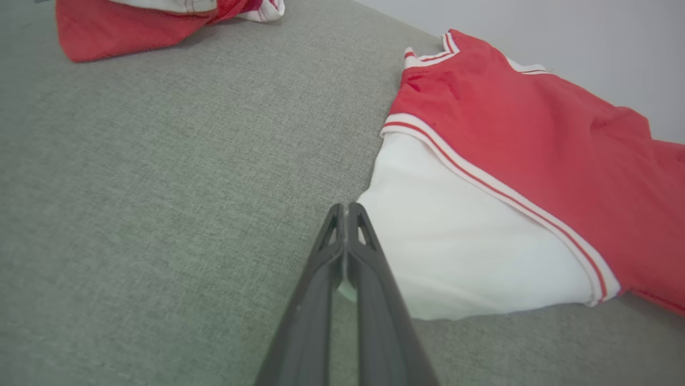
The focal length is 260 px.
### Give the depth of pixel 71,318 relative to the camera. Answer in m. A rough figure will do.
Around 0.10 m.

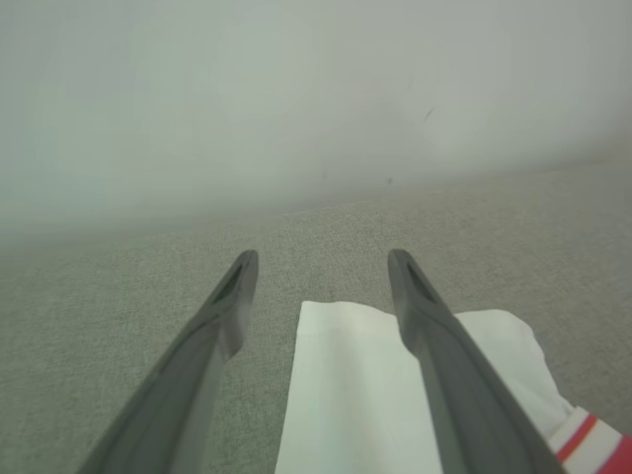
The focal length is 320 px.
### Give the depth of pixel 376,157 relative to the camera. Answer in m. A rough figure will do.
Around 0.38 m.

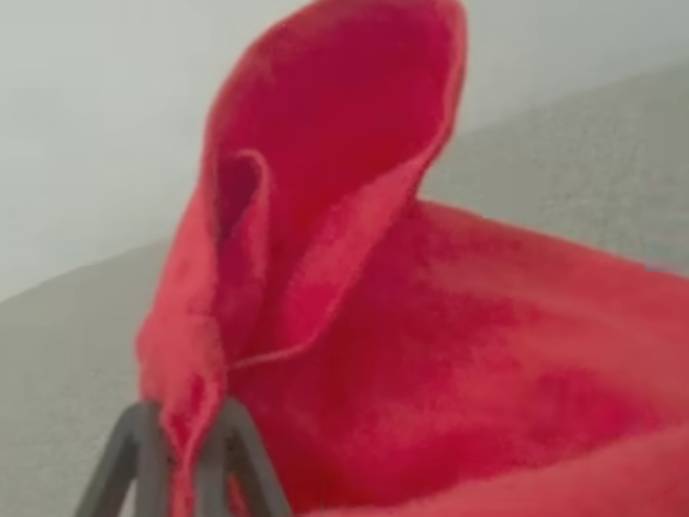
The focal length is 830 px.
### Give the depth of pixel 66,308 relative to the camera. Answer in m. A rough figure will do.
Around 0.51 m.

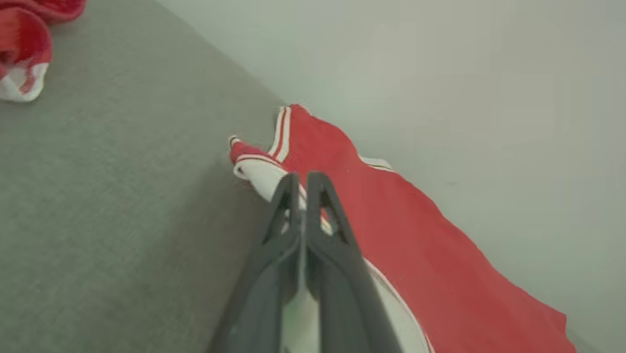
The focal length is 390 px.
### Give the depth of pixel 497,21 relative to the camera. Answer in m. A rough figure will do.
Around 0.50 m.

